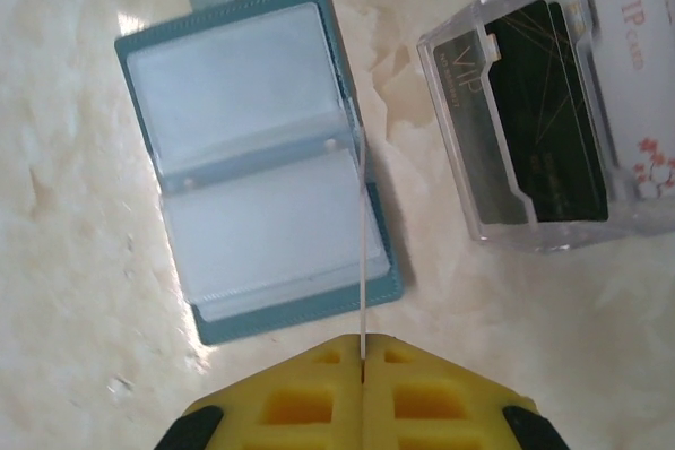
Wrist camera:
From what the wrist cam shows, up or down to be dead-on the pale pink VIP card at (x=657, y=145)?
1) down 2) up
-> 2
What's the left-right separation from the fingertips to the pale pink VIP card at (x=657, y=145)?
1) right by 0.113 metres 2) left by 0.113 metres
-> 1
In the approach direction, what's the distance between the fingertips and the pale pink VIP card at (x=657, y=145)?
1) 0.090 metres 2) 0.046 metres
-> 1
